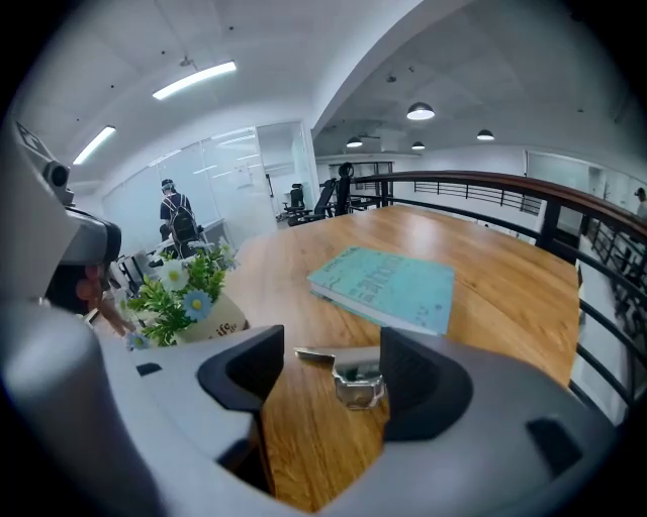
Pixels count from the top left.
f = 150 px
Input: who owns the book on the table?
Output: Can't tell who owns it from the photo.
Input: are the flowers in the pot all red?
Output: No, the flowers are white and light blue.
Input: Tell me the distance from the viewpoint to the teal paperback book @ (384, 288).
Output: 24 centimeters.
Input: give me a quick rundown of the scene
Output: A gripper is over a wooden table holding a book, a pot of flowers and a small shiny metal object. Behind it is a bright indoor space with glass partitions, black chairs and a dark railing. A person wearing a backpack stands in the background on the left.
